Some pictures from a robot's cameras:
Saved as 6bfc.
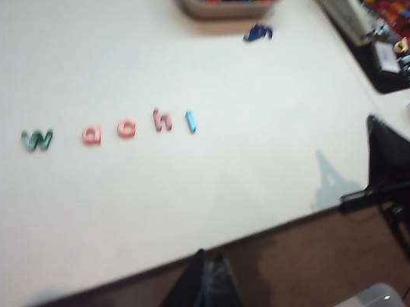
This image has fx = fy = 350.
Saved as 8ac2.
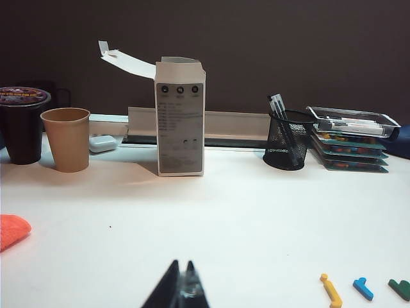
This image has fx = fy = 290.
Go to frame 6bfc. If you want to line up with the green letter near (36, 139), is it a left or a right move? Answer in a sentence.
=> For the green letter near (36, 139), it's left.
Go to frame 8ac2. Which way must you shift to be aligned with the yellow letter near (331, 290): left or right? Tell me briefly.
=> From what I can see, right.
